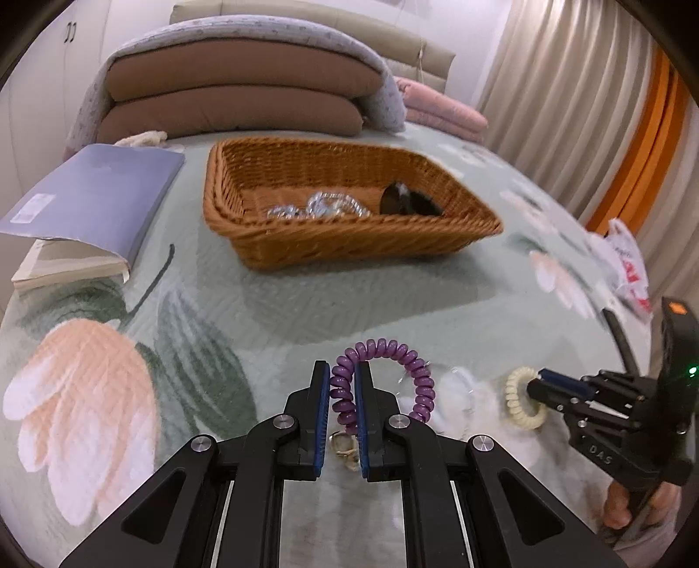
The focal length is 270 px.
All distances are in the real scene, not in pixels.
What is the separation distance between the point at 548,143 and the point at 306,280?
208.2 cm

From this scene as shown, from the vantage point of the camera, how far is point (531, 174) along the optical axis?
4.807 feet

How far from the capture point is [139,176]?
23.2 centimetres

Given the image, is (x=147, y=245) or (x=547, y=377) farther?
(x=147, y=245)

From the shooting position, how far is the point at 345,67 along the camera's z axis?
45.6 cm

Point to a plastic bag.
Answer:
(625, 262)

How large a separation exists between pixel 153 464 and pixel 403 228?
0.745ft

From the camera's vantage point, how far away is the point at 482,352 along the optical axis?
21.0 cm

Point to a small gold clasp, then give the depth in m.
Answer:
[345,446], 0.139 m

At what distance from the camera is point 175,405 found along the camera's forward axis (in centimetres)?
12.8

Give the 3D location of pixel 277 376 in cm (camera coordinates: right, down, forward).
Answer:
(-4.1, 4.8, 15.9)

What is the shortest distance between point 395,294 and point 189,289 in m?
0.17

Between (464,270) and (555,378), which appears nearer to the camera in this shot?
(555,378)

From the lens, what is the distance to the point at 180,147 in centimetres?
37.3

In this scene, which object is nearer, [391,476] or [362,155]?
[391,476]

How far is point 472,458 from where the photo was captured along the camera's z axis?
0.06m

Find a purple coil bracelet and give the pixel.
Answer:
(415, 367)

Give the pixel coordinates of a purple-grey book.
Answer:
(96, 192)

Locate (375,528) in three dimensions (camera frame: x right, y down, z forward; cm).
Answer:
(1.7, 12.6, 10.8)

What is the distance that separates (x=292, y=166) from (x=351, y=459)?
0.990 ft

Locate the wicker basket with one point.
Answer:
[341,245]

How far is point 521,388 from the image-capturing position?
0.623 feet
